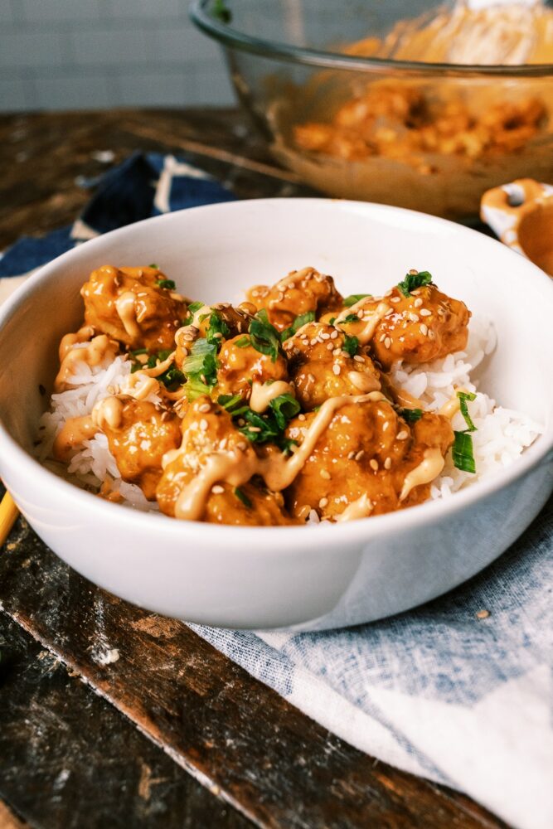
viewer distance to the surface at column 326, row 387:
36.0 cm
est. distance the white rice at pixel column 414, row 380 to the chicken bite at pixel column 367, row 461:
6.0 cm
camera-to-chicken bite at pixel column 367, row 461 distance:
34.5 cm
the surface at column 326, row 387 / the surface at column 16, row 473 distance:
9.2 cm
